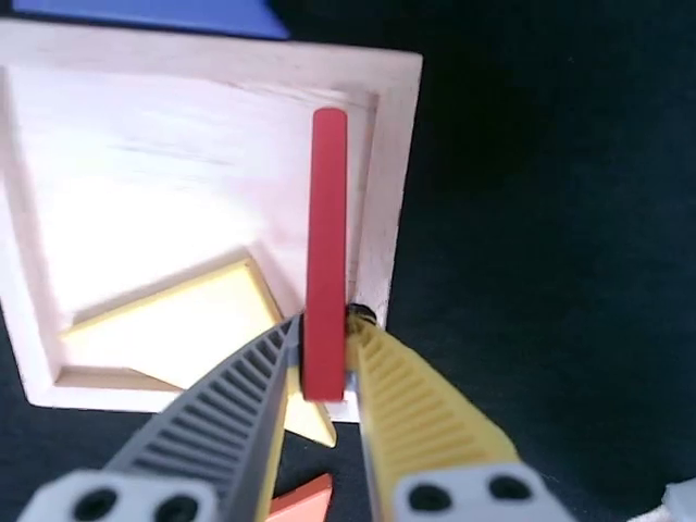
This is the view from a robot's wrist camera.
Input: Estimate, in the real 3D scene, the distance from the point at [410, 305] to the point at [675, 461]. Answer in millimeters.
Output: 138 mm
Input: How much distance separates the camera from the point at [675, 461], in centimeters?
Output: 20.0 cm
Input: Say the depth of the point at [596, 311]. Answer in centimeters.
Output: 16.4 cm
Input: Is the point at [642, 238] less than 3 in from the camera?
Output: no
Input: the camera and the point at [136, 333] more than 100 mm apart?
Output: yes
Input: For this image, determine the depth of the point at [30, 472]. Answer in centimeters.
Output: 19.9 cm
